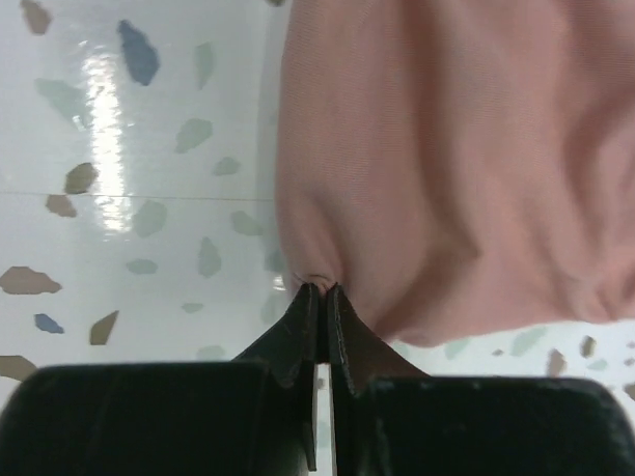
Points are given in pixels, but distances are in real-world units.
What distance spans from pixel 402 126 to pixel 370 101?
1.6 cm

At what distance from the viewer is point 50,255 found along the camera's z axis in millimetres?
153

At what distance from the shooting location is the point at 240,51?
5.62 inches

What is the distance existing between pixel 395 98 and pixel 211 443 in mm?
145

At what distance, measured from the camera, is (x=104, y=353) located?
170 mm

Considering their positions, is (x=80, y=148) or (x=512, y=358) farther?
(x=512, y=358)

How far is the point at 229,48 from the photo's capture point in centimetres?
14.2

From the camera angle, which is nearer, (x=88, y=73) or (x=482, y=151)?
(x=88, y=73)

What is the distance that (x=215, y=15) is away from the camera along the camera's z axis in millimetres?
138

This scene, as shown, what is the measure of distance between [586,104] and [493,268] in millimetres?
76

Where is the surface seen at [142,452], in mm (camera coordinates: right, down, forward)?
(-13, 16, 30)

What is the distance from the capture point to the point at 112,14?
0.133 m

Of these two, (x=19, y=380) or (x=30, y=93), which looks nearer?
(x=30, y=93)

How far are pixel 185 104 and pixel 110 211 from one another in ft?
0.158

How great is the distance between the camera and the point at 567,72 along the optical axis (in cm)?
15.8

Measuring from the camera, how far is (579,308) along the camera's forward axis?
0.637 feet

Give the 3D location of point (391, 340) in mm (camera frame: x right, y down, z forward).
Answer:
(34, 47, 185)

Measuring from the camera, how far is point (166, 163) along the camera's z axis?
15.0cm

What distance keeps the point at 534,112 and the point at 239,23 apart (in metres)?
0.117

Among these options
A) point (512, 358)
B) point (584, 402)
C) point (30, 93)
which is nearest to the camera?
point (584, 402)

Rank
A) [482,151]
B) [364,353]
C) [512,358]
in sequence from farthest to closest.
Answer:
1. [512,358]
2. [482,151]
3. [364,353]

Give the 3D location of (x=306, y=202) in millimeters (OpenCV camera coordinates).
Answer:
(-4, -13, 155)

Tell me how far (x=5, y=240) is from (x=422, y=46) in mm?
166
